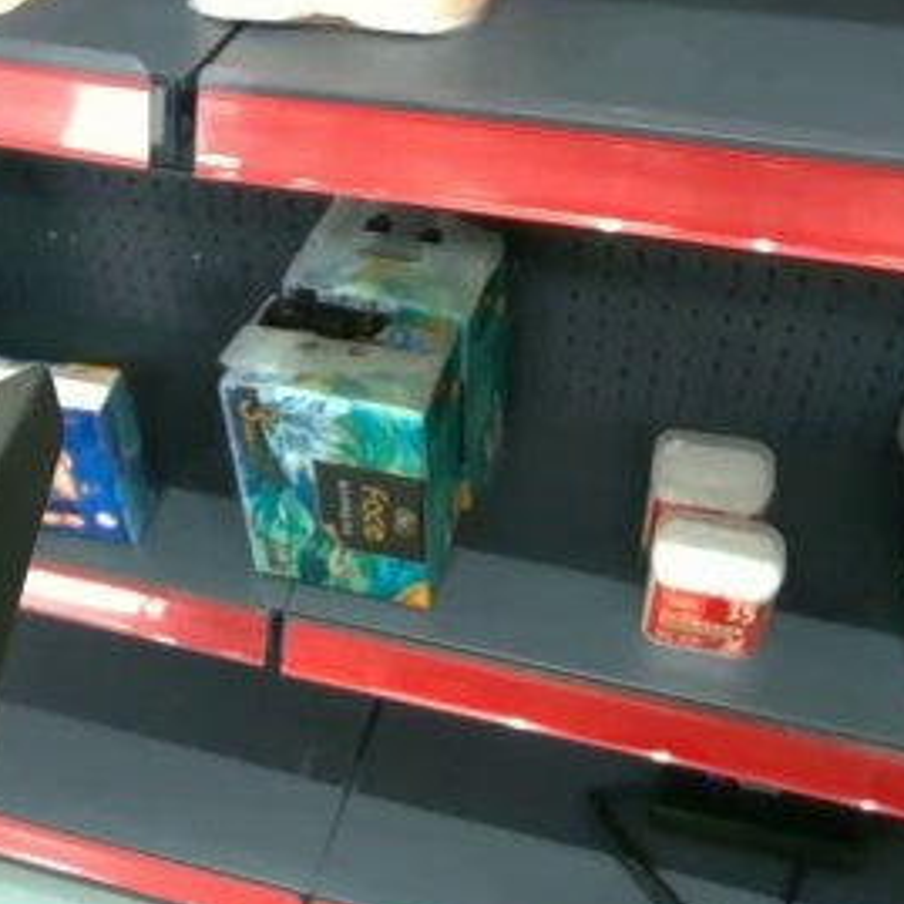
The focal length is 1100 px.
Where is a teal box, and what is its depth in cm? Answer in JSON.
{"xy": [334, 381], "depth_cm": 65.6}
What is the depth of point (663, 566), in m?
0.705
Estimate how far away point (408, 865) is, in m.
0.967
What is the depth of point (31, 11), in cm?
56.0
